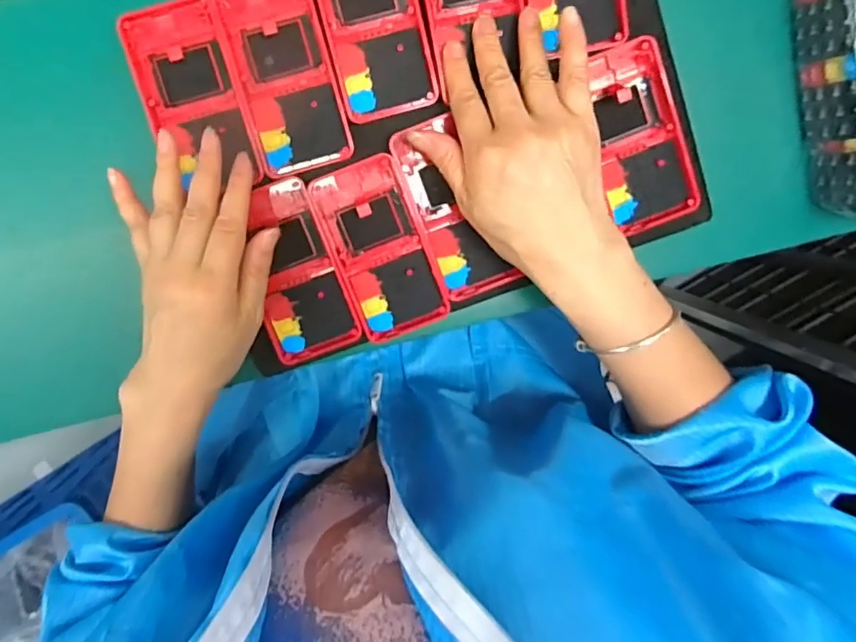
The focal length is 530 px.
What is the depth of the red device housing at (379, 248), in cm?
36.8
